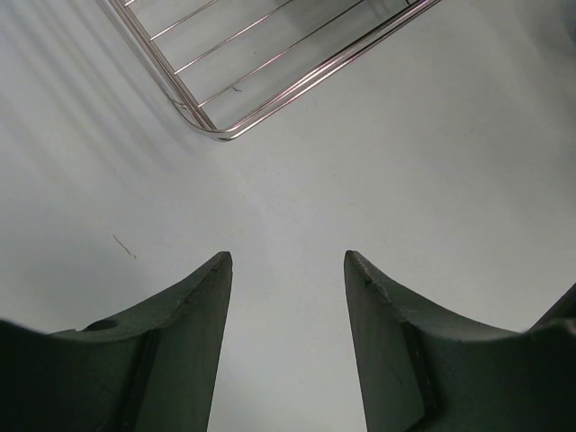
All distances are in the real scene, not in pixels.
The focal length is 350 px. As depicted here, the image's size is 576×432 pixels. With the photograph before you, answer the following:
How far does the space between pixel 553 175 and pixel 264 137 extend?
29.3cm

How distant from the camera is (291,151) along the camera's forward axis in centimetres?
30.3

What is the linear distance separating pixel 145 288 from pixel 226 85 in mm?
179

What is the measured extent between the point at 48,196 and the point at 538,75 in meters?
0.456

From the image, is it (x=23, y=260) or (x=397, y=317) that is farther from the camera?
(x=23, y=260)

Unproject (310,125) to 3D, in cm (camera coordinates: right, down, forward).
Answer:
(1.7, -8.1, 30.5)

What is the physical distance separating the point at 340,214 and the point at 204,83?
6.26 inches

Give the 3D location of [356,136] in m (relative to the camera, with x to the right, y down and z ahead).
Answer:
(0.058, -0.073, 0.313)

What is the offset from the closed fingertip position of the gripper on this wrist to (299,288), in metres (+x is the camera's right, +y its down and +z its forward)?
(0.009, 0.043, 0.159)

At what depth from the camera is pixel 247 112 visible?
0.967 ft

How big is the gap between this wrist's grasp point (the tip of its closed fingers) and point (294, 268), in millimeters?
160

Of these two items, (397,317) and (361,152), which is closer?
(397,317)

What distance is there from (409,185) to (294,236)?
116 mm

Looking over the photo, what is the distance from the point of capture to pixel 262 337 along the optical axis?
0.304 metres

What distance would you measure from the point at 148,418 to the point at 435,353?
5.7 centimetres

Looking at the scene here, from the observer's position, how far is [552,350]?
0.037 m

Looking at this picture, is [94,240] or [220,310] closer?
[220,310]

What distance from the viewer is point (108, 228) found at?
0.909 feet

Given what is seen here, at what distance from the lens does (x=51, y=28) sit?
263 millimetres

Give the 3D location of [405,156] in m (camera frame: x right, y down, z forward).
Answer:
(0.105, -0.058, 0.322)

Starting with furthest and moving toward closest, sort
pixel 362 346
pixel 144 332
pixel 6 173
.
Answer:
pixel 6 173 > pixel 362 346 > pixel 144 332

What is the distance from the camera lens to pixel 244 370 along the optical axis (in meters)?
0.302

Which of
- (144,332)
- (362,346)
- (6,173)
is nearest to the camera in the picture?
(144,332)

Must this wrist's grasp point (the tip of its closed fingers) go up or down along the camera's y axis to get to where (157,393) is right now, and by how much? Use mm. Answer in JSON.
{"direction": "down", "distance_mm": 18}

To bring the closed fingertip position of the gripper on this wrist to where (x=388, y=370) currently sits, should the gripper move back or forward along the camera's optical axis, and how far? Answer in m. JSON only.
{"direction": "back", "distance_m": 0.063}

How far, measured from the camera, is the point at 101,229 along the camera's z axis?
0.906 ft

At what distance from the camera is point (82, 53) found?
10.52 inches
